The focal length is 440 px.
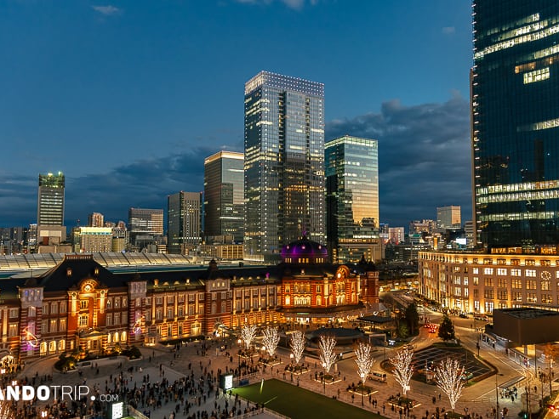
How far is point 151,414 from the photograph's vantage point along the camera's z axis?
58.8 m

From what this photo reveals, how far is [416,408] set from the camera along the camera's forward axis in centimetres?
6172

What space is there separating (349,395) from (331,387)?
4386 mm

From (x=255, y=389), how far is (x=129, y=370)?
23.9 meters

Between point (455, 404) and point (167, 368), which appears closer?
point (455, 404)

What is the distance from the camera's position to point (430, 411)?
60.5m

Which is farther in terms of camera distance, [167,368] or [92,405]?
[167,368]

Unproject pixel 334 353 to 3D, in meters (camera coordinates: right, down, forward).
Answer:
(9.86, 25.98, 78.32)

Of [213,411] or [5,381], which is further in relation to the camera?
[5,381]

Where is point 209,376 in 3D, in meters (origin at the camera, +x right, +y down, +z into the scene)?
(-11.76, 28.21, 73.45)

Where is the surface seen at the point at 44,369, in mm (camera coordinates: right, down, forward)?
(-42500, 29083, 78436)

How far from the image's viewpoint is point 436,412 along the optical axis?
58.0m

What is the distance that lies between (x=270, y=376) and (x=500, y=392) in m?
36.8

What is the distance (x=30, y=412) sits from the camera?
56974 mm

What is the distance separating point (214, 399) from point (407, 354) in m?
32.6

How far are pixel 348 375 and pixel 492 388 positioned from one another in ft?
75.5

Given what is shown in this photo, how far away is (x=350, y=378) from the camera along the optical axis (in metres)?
75.8

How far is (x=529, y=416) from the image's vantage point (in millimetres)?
56968

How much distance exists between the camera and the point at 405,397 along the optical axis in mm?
64707

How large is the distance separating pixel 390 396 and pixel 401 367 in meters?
4.82

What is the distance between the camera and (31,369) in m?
78.1
